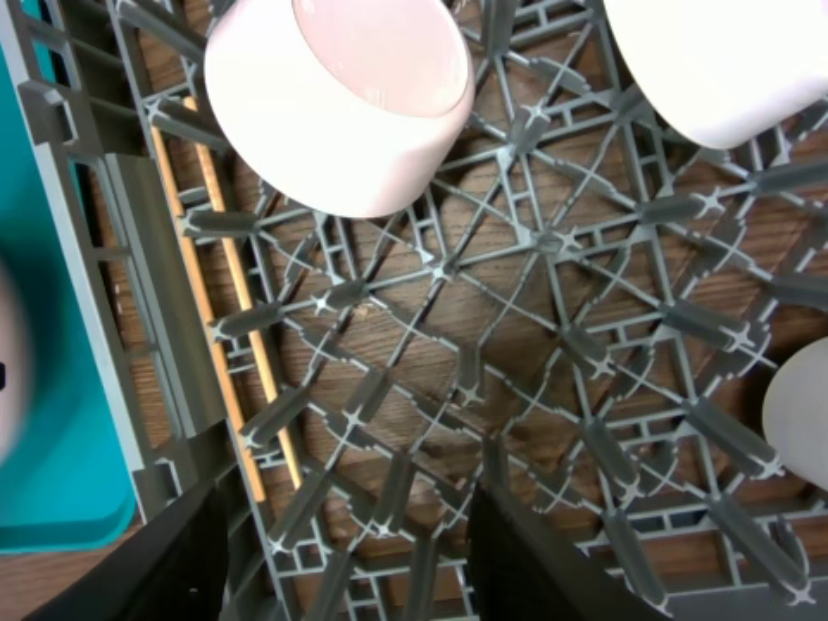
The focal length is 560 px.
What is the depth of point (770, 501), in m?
0.30
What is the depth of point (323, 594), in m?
0.31
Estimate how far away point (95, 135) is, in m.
0.29
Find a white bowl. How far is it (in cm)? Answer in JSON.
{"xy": [342, 75], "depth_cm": 20.5}
